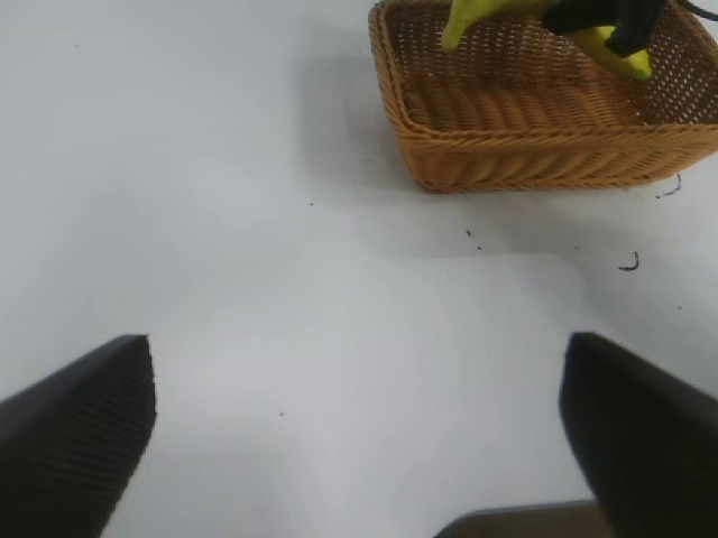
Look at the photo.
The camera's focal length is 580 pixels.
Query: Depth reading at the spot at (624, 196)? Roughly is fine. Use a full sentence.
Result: In camera coordinates, the spot at (624, 196) has a depth of 0.40 m.
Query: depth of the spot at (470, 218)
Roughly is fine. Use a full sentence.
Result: The distance from the camera to the spot at (470, 218) is 0.38 m.
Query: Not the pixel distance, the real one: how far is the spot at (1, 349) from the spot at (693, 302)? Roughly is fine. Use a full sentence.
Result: The spot at (693, 302) lies at a distance from the spot at (1, 349) of about 0.40 m.
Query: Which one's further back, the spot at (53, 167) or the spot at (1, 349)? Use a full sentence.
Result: Ranking the spot at (53, 167) and the spot at (1, 349) by depth, the farther comes out as the spot at (53, 167).
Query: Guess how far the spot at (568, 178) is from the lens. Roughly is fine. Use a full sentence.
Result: The camera sees the spot at (568, 178) at a depth of 0.38 m.
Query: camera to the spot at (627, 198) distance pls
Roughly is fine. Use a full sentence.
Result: The z-distance from the camera to the spot at (627, 198) is 0.40 m.
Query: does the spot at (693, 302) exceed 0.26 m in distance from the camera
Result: yes
